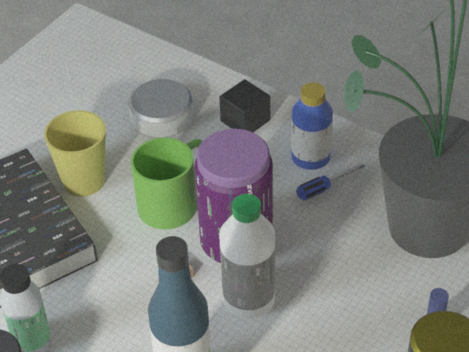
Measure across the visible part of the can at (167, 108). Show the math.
Actual span ~ 8.4 cm
Edges: (129, 108), (193, 108)
Span in pixels = 193 - 129 = 64 px
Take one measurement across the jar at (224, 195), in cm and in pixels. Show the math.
Actual span ~ 8.5 cm
Edges: (197, 198), (272, 192)
Span in pixels = sqrt((272 - 197)**2 + (198 - 192)**2) = 75 px
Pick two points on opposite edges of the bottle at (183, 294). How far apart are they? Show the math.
Actual span ~ 4.9 cm
Edges: (152, 296), (201, 293)
Span in pixels = sqrt((201 - 152)**2 + (296 - 293)**2) = 49 px
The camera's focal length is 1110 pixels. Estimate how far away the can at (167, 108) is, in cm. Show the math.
Depth = focal length * actual span / span in pixels = 1110 * 8.4 / 64 = 145.7 cm
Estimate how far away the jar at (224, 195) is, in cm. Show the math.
Depth = focal length * actual span / span in pixels = 1110 * 8.5 / 75 = 125.8 cm
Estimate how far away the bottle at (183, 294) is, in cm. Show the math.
Depth = focal length * actual span / span in pixels = 1110 * 4.9 / 49 = 111.0 cm
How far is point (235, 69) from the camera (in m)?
2.55
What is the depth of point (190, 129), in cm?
147.1
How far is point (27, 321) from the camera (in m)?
1.18
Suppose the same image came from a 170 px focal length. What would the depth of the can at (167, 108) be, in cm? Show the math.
Depth = focal length * actual span / span in pixels = 170 * 8.4 / 64 = 22.3 cm
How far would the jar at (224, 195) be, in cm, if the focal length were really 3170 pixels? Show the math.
Depth = focal length * actual span / span in pixels = 3170 * 8.5 / 75 = 359.3 cm
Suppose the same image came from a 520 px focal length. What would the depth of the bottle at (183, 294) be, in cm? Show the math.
Depth = focal length * actual span / span in pixels = 520 * 4.9 / 49 = 52.0 cm
